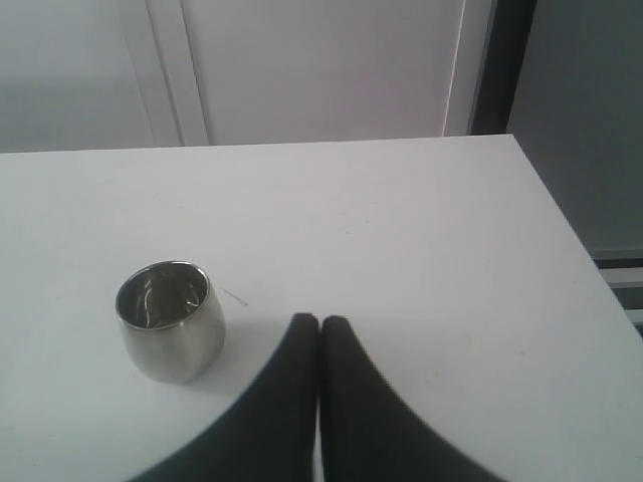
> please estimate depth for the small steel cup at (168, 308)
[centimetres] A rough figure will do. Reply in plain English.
The camera sees the small steel cup at (168, 308) at a depth of 41 cm.
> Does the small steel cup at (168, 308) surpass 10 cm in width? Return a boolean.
False
